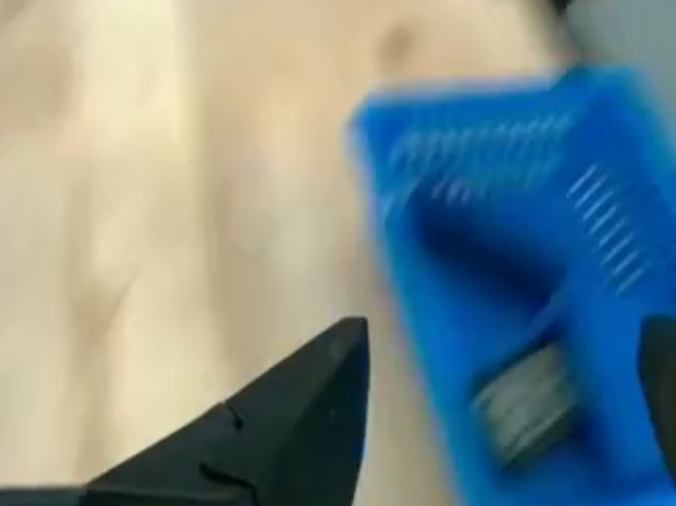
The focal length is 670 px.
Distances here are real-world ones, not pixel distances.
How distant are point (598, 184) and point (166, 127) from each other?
181 mm

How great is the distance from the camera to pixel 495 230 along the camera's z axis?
27.3 centimetres

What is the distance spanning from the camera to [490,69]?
1.060ft

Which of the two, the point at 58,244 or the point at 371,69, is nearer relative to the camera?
the point at 58,244

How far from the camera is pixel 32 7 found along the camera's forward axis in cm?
31.8

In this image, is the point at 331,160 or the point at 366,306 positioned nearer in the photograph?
the point at 366,306

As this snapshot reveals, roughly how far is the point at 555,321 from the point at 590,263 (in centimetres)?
3.2

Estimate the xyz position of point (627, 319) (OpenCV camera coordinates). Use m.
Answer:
(0.113, 0.026, 0.250)

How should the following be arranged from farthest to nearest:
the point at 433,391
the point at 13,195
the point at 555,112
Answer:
the point at 13,195, the point at 555,112, the point at 433,391

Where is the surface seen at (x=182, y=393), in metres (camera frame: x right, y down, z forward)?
(-0.051, 0.047, 0.237)

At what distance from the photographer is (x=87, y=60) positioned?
0.305 m

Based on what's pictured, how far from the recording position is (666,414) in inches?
3.58

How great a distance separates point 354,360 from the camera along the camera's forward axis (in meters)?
0.093

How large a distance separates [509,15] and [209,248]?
0.204m

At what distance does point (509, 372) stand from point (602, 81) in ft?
0.380

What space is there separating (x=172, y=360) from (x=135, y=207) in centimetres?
6.5

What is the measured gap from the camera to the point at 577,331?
250mm

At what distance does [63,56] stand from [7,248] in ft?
0.314

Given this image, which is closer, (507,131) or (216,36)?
(507,131)

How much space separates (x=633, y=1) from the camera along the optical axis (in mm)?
1564

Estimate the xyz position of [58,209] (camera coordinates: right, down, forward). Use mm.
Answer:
(-103, -17, 268)

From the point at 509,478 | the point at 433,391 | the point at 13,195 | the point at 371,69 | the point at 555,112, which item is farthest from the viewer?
the point at 371,69

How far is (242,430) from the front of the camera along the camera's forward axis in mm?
71
